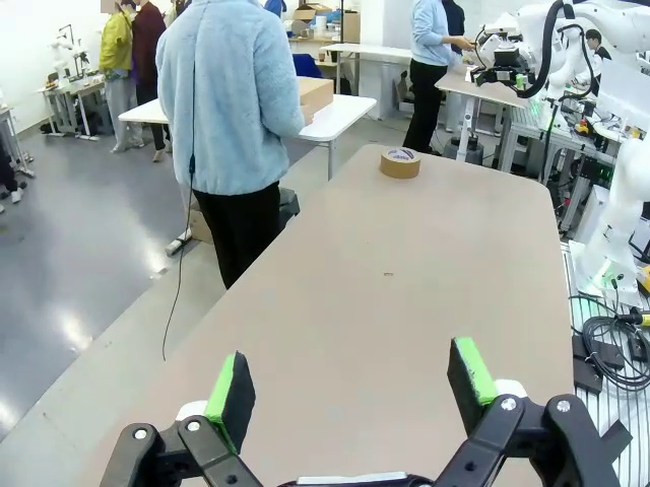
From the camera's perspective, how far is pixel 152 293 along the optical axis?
71.70 inches

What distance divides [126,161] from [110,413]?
2.659 m

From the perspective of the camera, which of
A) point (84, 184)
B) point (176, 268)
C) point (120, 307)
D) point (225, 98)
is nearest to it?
point (225, 98)

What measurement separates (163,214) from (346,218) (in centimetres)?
201.6

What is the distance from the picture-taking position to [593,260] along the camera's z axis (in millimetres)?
803

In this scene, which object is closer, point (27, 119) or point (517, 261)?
point (517, 261)

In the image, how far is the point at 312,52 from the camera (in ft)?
12.741

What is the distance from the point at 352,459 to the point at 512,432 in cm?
37.7

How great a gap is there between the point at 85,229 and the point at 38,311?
2.649 ft

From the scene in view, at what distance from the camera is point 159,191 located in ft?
8.837

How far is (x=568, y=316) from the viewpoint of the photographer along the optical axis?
559 mm

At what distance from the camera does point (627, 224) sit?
0.700 metres

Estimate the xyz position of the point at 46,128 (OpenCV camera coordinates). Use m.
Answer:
(-4.149, -1.796, 4.193)

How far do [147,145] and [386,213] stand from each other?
3419mm

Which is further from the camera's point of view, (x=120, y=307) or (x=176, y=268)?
(x=176, y=268)

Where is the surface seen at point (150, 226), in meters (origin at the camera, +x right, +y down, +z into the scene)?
(-1.167, -0.144, 2.310)

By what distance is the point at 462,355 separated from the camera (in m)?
0.120

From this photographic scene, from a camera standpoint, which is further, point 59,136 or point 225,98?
point 59,136

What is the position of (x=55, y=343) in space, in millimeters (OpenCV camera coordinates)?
(-1385, 494, 1504)

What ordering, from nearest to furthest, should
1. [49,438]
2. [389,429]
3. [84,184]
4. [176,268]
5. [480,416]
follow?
[480,416] → [389,429] → [49,438] → [176,268] → [84,184]

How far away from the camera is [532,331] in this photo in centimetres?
54.0

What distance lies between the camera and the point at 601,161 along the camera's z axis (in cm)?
196.2

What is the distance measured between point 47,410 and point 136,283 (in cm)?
88.6
